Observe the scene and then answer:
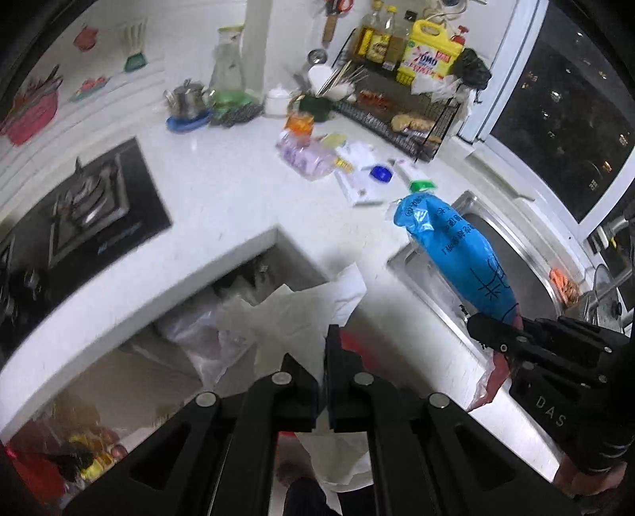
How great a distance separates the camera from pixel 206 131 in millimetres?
430

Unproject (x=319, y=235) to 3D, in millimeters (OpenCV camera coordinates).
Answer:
(-1, -41, 328)

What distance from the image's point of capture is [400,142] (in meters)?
0.493

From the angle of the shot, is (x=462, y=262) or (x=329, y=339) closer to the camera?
(x=329, y=339)

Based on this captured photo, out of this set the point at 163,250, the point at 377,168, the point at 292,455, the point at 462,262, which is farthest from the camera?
the point at 292,455

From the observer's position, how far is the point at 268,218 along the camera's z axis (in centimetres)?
32.6

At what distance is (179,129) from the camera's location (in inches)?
15.98

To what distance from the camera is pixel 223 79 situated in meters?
0.391

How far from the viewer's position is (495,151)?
481 millimetres

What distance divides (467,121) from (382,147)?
260mm

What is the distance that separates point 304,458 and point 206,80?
3.982 ft

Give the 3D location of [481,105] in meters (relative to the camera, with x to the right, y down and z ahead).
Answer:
(0.400, -0.401, 0.407)

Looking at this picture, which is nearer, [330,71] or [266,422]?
[266,422]

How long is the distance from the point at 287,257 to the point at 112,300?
255 mm

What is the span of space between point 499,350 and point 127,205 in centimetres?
46.7

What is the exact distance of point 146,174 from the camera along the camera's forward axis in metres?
0.327

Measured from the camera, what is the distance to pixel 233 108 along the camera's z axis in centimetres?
44.0
